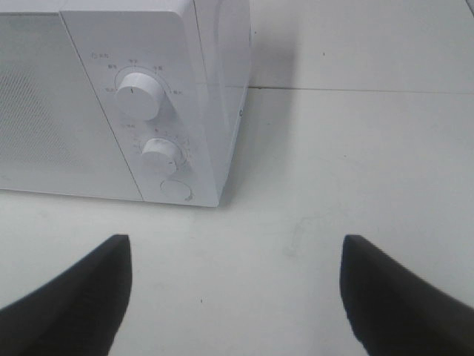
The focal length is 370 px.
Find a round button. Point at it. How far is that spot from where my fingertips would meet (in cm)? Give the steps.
Where the fingertips would meet: at (237, 260), depth ≈ 12.0 cm
Round button: at (141, 94), depth ≈ 29.8 cm
Forward = object depth - fingertip depth = 29.8 - 12.0 = 17.8 cm
Right of the fingertips ≈ -7.8 cm
Down from the fingertips ≈ -8.7 cm
Straight-line distance = √(forward² + right² + down²) = √(17.8² + (-7.8)² + (-8.7)²) = 21.3 cm
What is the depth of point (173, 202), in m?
0.436
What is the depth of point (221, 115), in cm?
40.9
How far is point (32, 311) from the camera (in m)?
0.073
